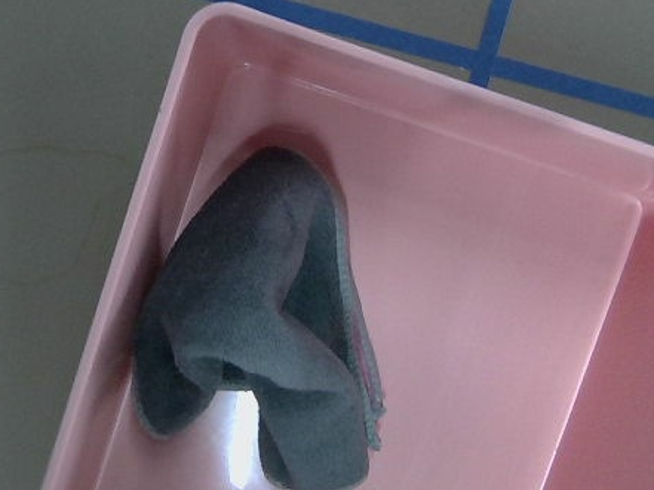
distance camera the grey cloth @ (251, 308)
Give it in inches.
Depth: 10.4 in.
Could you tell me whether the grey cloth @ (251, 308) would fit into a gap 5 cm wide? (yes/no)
no
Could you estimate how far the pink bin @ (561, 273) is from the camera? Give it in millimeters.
The pink bin @ (561, 273) sits about 352 mm away.
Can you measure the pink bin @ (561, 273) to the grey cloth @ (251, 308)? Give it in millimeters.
~177 mm
